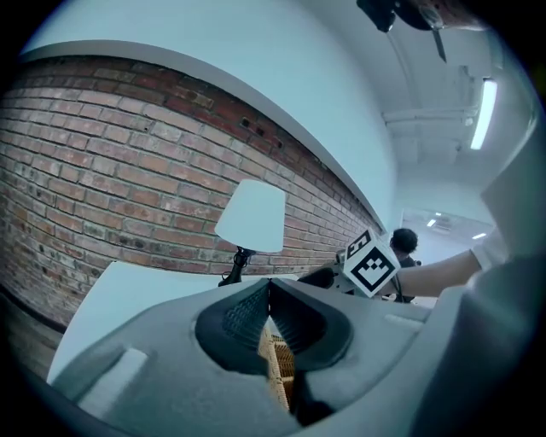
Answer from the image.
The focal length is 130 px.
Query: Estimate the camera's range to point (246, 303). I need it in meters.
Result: 0.074 meters
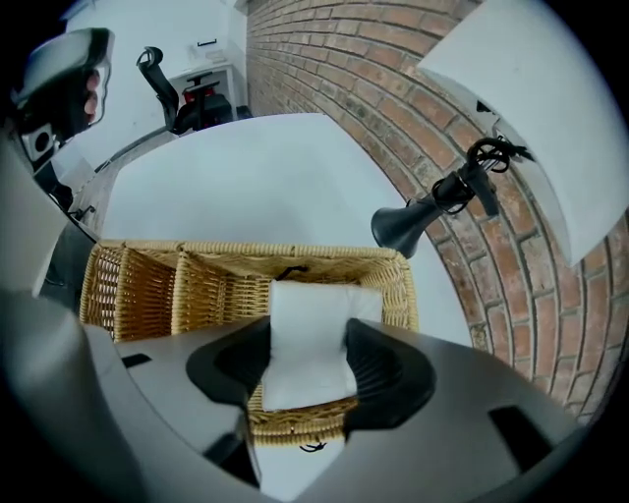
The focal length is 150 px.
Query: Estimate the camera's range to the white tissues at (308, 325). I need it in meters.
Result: 0.094 meters
